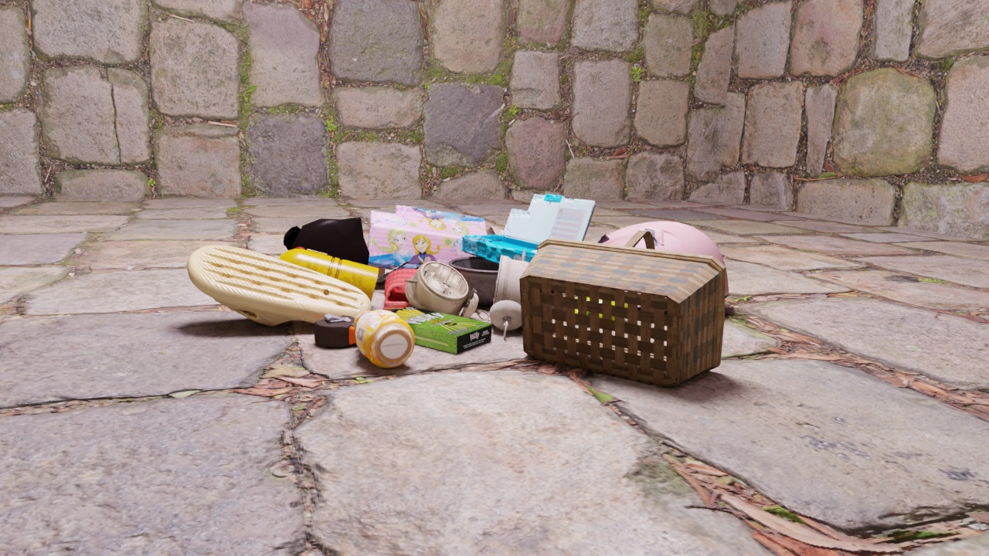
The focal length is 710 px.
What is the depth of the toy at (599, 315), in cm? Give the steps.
Opposite edges: (574, 313), (627, 303)
True size across the line of sight ≈ 8.4 cm
Size in the image = √((627 − 574)² + (313 − 303)²) = 54 px
Depth = focal length × true size ÷ size in the image = 710 × 8.4 ÷ 54 = 110.4 cm
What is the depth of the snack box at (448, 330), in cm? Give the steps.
Opposite edges: (394, 311), (491, 328)
True size across the line of sight ≈ 13.6 cm
Size in the image = √((491 − 394)² + (328 − 311)²) = 98 px
Depth = focal length × true size ÷ size in the image = 710 × 13.6 ÷ 98 = 98.5 cm
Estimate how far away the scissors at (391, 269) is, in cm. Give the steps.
Opposite edges: (377, 281), (409, 261)
True size across the line of sight ≈ 6.6 cm
Size in the image = √((409 − 377)² + (281 − 261)²) = 38 px
Depth = focal length × true size ÷ size in the image = 710 × 6.6 ÷ 38 = 123.3 cm
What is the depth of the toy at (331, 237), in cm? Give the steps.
Opposite edges: (283, 237), (369, 254)
True size across the line of sight ≈ 15.2 cm
Size in the image = √((369 − 283)² + (254 − 237)²) = 88 px
Depth = focal length × true size ÷ size in the image = 710 × 15.2 ÷ 88 = 122.6 cm
